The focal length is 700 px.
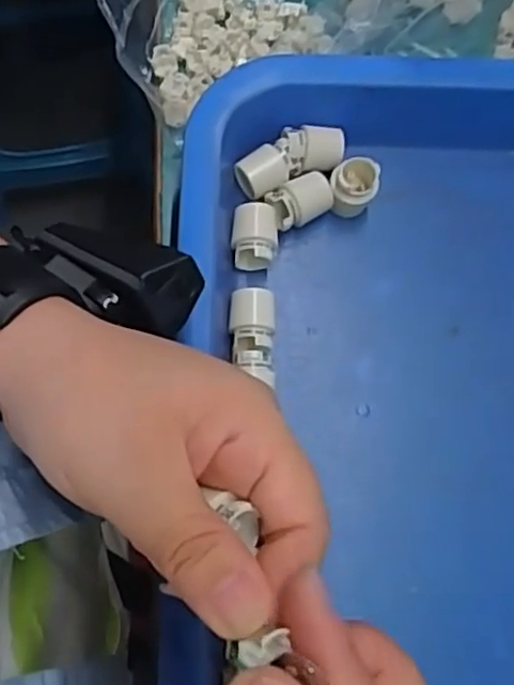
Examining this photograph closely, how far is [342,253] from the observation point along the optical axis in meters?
0.344

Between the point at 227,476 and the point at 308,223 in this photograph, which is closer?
the point at 227,476

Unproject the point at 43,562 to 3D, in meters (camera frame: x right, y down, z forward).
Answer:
(-0.094, 0.096, 0.294)

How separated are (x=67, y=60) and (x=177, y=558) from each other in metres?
0.771

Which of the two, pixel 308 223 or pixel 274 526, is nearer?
pixel 274 526

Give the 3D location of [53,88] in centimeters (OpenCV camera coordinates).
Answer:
(-25.5, -31.7, 83.5)

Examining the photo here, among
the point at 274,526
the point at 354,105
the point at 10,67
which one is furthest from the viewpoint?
the point at 10,67

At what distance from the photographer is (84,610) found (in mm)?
316

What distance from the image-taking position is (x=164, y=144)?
1.152ft

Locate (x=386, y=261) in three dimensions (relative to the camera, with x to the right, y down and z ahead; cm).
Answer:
(5.8, -3.9, 34.5)

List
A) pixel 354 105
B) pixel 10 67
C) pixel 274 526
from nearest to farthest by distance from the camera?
pixel 274 526, pixel 354 105, pixel 10 67

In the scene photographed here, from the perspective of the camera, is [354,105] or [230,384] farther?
[354,105]

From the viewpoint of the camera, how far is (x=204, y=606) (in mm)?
176

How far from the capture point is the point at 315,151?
337 millimetres

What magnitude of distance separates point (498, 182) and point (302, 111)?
0.345 ft

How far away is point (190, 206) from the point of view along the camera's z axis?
12.79 inches

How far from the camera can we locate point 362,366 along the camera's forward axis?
1.080ft

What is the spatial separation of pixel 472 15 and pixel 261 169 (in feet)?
0.489

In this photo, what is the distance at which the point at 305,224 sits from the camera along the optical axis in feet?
1.122

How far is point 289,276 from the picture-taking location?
0.339 metres

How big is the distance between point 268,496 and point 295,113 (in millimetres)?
204

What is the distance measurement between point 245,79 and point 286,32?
5.8 centimetres

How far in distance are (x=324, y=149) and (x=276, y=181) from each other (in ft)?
0.094
